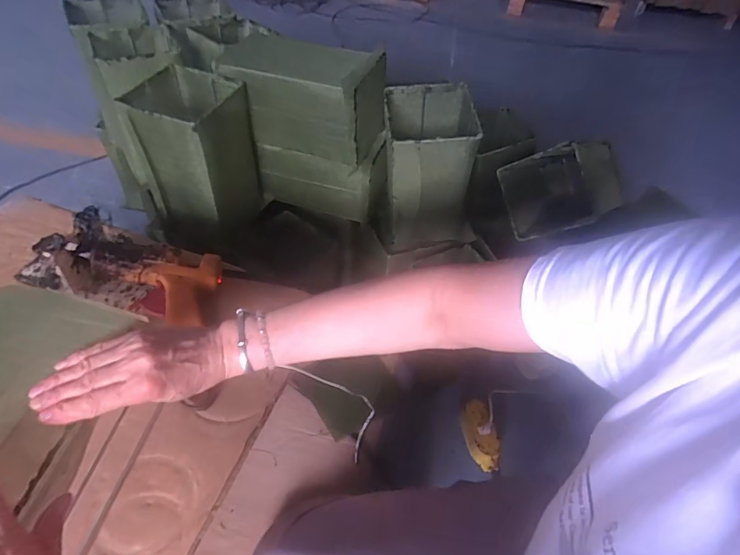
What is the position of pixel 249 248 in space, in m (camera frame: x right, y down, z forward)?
(-0.218, -0.053, 0.799)

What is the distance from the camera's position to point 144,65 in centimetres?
76.4

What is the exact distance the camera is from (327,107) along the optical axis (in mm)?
708

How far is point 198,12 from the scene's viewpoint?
966 mm

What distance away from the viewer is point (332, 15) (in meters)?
2.283

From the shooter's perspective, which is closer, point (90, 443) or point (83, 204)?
point (90, 443)

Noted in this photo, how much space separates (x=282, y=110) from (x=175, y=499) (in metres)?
0.574

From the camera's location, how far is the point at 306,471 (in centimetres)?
79.0

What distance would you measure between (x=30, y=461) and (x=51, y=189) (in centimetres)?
100.1

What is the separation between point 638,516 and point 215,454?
40.4 centimetres

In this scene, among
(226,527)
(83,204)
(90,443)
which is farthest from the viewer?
(83,204)

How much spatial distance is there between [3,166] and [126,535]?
4.410ft

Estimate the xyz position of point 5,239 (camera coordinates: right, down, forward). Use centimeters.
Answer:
(-53.9, -5.6, 65.7)

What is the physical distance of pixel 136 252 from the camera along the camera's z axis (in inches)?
22.98

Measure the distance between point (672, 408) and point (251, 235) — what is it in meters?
0.689

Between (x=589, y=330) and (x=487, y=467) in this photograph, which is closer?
(x=589, y=330)

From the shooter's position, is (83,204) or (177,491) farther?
(83,204)

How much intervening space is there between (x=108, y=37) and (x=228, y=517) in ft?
2.873

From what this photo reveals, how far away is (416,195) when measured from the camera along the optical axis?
748 mm

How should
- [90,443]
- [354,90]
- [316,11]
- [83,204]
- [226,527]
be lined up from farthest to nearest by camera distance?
[316,11]
[83,204]
[226,527]
[354,90]
[90,443]

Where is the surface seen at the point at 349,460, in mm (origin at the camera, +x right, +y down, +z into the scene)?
(-37, 334, 810)

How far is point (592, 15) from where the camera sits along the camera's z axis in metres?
2.304

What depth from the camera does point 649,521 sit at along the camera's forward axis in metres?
0.233
